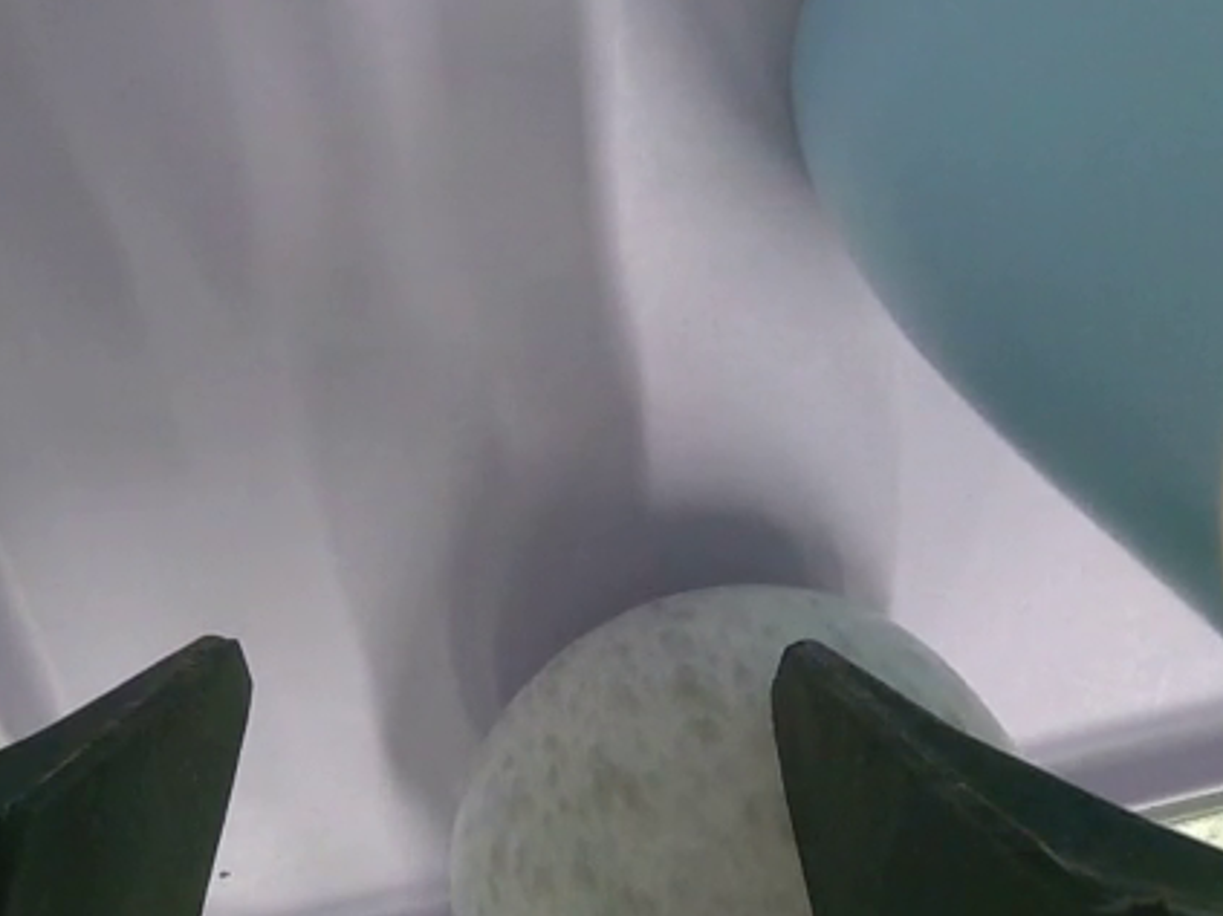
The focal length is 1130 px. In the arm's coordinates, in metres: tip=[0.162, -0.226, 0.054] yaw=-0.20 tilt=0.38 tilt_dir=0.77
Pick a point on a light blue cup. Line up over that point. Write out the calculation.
Light blue cup: at (1126, 56)
Going straight down, the gripper lands at: (450, 494)
Gap right in the picture ≈ 0.039 m
Gap up in the picture ≈ 0.080 m
Picture right, in the arm's axes = (cos(yaw), sin(yaw)) = (cos(-0.20), sin(-0.20)) = (0.980, -0.199)
Picture up, in the arm's axes = (-sin(yaw), cos(yaw)) = (0.199, 0.980)
Move = gap right × picture right + gap up × picture up = 0.039 × (0.980, -0.199) + 0.080 × (0.199, 0.980) = (0.054, 0.071) m
New position = tip + move = (0.162, -0.226) + (0.054, 0.071) = (0.216, -0.155) m
Length of the move = √(0.054² + 0.071²) = 0.089 m
Already lined up (within 0.02 m)? 0.089 ≥ 0.02, so no
